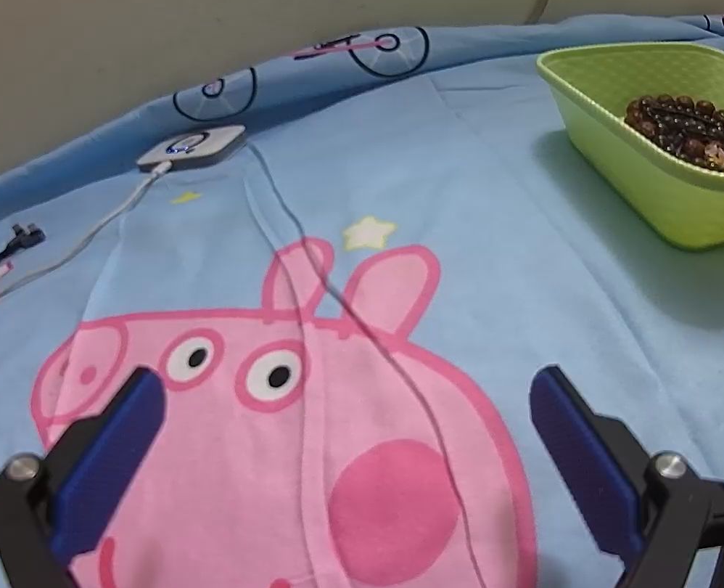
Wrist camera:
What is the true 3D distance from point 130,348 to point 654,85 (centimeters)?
38cm
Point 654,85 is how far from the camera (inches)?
10in
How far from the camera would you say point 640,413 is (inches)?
5in
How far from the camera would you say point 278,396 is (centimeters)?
17cm
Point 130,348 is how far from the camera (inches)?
8in
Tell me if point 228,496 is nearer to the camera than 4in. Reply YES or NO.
NO
